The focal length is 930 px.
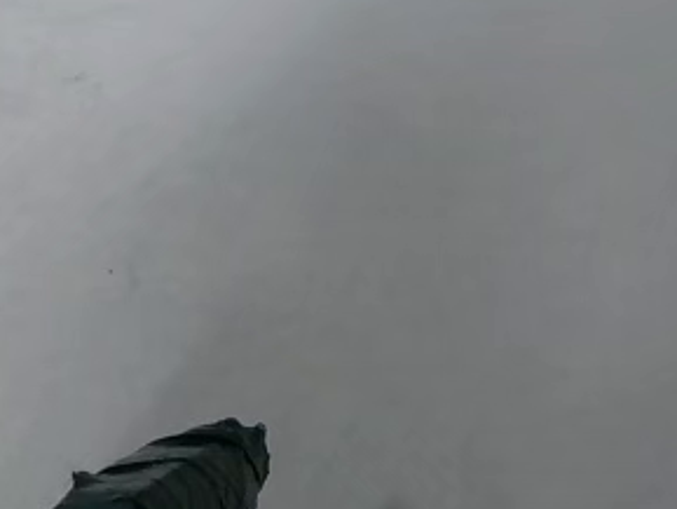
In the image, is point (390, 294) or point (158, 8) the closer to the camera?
point (390, 294)

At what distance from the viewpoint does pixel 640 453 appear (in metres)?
0.123

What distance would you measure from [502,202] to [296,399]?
2.26 inches

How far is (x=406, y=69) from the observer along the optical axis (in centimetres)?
21.1

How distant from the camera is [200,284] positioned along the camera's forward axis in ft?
0.532

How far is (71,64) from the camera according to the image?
22.6 centimetres

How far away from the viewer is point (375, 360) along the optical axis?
0.471 ft

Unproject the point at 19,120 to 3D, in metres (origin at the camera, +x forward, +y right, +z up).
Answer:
(0.209, -0.066, 0.027)

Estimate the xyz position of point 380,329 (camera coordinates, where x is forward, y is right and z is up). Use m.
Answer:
(0.149, 0.007, -0.012)

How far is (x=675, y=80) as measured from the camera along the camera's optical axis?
0.648 feet

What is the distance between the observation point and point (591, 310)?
0.480 ft

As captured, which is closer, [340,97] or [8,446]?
[8,446]

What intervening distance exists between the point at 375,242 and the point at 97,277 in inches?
1.90

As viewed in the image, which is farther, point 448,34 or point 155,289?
point 448,34

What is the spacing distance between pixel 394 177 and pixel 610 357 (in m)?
0.061

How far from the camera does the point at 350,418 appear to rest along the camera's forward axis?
0.442ft

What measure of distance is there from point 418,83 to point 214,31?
55 mm

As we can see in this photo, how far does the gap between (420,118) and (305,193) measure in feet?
0.107

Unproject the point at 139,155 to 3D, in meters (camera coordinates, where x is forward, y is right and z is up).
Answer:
(0.195, -0.039, 0.019)

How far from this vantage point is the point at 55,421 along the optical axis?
14.2 centimetres
